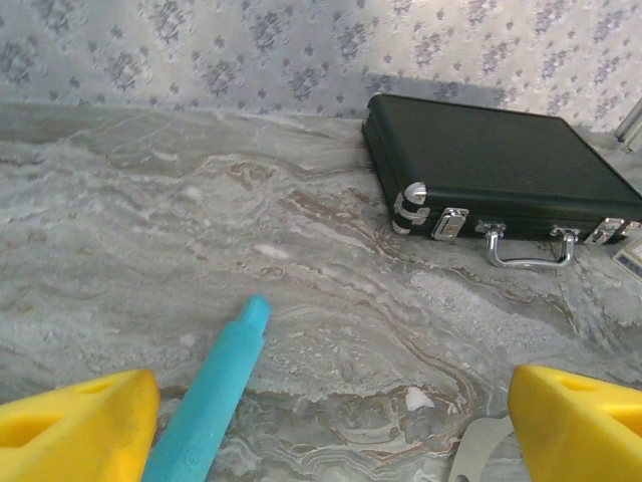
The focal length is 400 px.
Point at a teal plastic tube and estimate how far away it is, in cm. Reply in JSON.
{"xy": [184, 454], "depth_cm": 21.4}
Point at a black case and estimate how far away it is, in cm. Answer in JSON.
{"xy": [464, 170], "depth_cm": 41.2}
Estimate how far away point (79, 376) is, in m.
0.263
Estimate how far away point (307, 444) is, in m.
0.260
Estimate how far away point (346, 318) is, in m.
0.335
